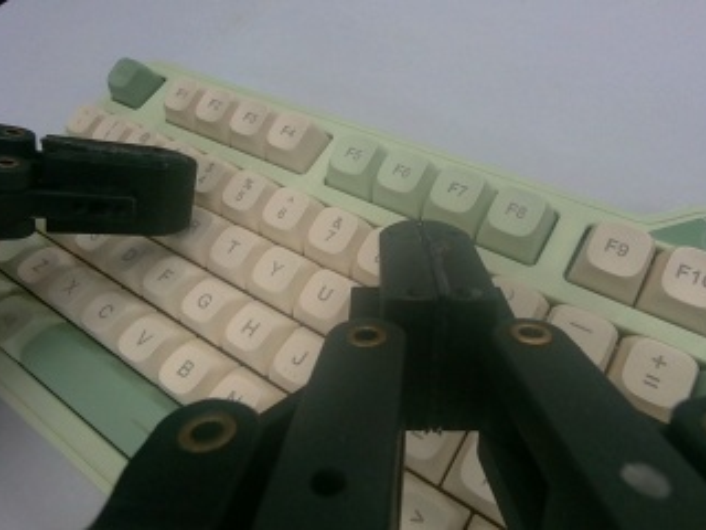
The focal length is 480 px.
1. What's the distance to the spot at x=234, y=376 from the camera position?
about 13.5 cm
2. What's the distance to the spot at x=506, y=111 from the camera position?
about 20.9 cm
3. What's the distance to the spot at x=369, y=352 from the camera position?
about 6.8 cm
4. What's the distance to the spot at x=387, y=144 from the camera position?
about 16.1 cm
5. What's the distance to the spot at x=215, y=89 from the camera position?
about 19.3 cm
